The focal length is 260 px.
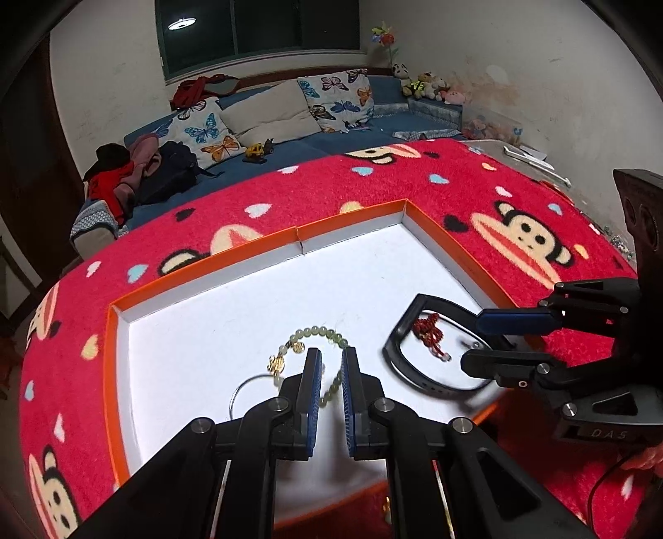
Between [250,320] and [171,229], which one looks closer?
[250,320]

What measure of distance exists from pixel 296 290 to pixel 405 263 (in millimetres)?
99

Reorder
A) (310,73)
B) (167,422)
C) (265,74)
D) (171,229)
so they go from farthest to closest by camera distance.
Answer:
(310,73) > (265,74) > (171,229) > (167,422)

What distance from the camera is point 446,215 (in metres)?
0.27

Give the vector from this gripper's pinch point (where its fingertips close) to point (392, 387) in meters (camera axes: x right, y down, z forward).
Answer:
(0.039, 0.029, 0.022)

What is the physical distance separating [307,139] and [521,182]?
1344 millimetres

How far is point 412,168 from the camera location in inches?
13.78

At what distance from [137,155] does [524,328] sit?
155.0cm

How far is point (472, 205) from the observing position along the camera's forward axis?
0.29 metres

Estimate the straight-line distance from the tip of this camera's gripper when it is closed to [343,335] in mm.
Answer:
47

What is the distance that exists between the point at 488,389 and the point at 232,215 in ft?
1.02

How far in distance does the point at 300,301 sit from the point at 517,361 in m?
0.15

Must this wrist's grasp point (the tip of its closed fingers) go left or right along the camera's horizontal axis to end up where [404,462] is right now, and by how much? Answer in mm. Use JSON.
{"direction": "right", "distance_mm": 20}

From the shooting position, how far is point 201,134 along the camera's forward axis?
1.15 m

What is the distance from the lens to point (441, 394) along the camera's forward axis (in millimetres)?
147

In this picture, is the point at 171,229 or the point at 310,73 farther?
the point at 310,73

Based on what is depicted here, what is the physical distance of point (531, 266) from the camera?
0.734ft

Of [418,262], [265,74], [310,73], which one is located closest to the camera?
[418,262]

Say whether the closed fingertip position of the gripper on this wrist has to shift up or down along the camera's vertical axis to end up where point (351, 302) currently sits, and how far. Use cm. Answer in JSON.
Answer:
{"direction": "up", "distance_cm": 2.4}

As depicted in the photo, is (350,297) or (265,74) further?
(265,74)

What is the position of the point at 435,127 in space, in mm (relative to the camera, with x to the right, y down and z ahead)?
(753, -1165, 1476)

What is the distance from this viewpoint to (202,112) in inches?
43.43

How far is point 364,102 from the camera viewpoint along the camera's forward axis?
5.011ft

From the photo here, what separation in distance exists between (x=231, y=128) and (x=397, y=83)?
4.857ft

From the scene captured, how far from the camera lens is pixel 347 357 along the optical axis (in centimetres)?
11.2

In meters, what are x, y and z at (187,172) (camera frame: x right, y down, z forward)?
(-0.681, -0.547, 0.974)

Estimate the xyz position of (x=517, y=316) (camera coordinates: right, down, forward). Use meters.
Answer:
(0.118, 0.018, 0.129)
